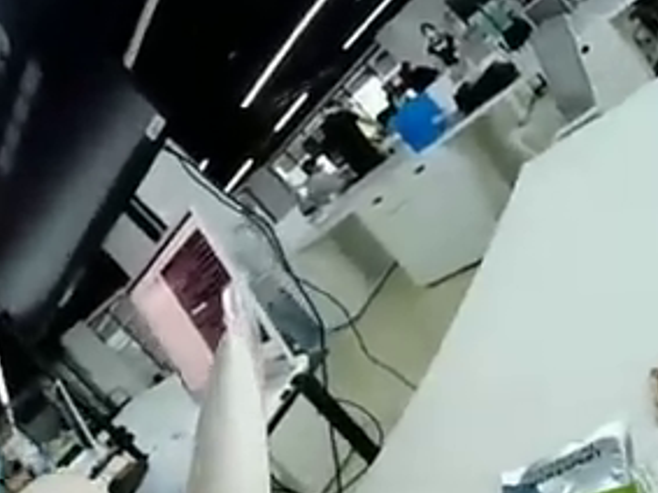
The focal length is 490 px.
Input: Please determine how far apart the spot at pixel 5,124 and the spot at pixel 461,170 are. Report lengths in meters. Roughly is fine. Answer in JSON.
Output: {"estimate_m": 2.4}
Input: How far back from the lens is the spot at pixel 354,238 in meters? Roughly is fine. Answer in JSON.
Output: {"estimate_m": 4.1}
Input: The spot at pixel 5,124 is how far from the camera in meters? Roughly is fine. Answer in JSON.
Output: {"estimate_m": 0.6}
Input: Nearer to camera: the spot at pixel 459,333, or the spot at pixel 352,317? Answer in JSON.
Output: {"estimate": "spot at pixel 459,333"}
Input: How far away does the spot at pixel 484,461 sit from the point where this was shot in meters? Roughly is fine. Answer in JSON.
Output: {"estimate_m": 0.4}
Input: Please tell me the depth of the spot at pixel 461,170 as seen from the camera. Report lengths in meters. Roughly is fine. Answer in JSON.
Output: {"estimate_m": 2.6}
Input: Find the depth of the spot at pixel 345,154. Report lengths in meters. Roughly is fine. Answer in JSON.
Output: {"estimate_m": 4.9}
